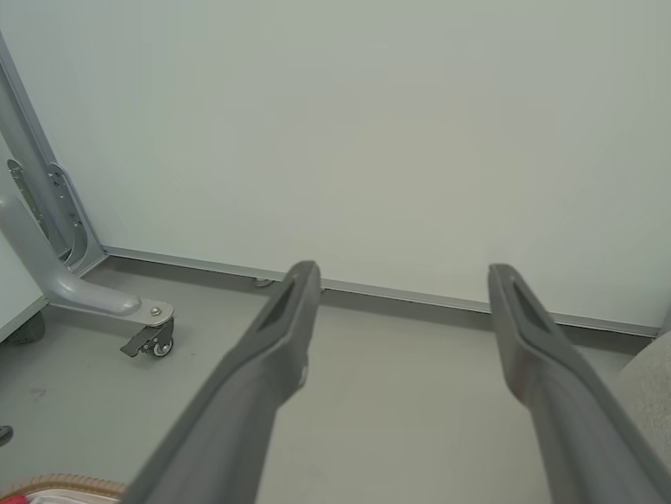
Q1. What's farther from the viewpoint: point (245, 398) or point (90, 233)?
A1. Point (90, 233).

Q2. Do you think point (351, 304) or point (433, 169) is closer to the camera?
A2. Point (433, 169).

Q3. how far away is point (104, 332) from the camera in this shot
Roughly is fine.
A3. 76 cm.

